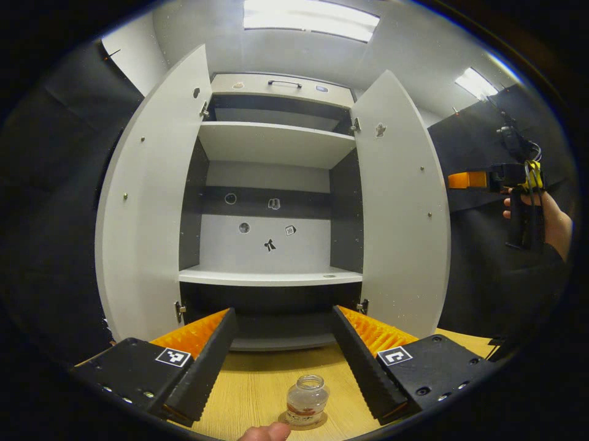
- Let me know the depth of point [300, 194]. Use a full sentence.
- The range from the camera to point [300, 194] is 71.1 cm.
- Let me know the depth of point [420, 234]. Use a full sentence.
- The range from the camera to point [420, 234] is 29.7 cm.
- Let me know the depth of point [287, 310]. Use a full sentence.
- The range from the camera to point [287, 310] is 64.6 cm.
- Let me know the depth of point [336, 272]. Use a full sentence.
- The range from the camera to point [336, 272] is 53.2 cm.
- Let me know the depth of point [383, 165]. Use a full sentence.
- The range from the camera to point [383, 165] is 40.7 cm.
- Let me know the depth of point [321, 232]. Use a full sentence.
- The range from the camera to point [321, 232] is 71.8 cm.
